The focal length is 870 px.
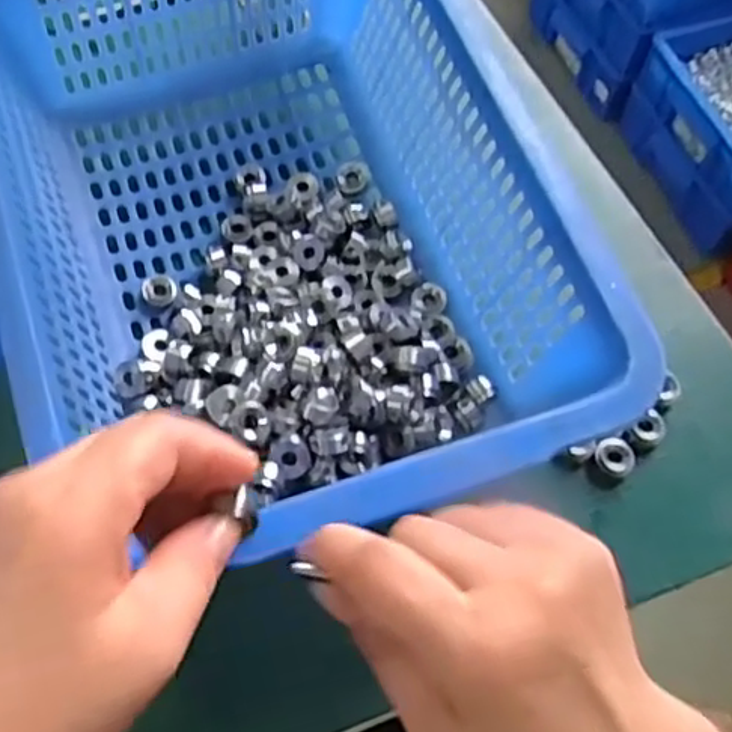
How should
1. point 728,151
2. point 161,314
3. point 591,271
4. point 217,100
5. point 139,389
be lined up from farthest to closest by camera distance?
point 728,151 > point 217,100 > point 161,314 > point 139,389 > point 591,271

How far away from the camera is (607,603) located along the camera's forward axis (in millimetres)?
298

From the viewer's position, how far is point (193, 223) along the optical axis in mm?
530

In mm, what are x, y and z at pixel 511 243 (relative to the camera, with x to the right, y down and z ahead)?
(73, -63, 451)

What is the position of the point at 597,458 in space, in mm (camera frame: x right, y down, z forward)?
(119, 47, 478)

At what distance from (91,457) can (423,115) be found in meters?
0.320

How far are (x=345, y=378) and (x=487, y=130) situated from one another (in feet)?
0.481

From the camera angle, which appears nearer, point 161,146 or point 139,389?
point 139,389

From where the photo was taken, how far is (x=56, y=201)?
47.2cm

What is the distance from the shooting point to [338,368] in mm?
435

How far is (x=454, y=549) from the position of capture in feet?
0.976

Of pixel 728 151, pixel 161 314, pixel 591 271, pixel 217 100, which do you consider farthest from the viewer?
pixel 728 151

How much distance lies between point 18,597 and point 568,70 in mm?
1679

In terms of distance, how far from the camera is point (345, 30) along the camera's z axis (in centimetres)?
55.2

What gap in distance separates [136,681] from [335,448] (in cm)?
19.2

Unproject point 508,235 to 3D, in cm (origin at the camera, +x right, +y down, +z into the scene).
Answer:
(7.1, -6.7, 45.2)

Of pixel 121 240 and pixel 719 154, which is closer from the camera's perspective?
pixel 121 240

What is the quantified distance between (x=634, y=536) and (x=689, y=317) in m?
0.135

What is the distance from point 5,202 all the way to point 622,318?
0.292 metres

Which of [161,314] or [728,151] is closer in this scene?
[161,314]

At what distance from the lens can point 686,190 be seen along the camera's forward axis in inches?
57.91

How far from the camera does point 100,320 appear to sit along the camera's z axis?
46.6 cm

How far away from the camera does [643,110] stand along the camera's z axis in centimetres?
155.2
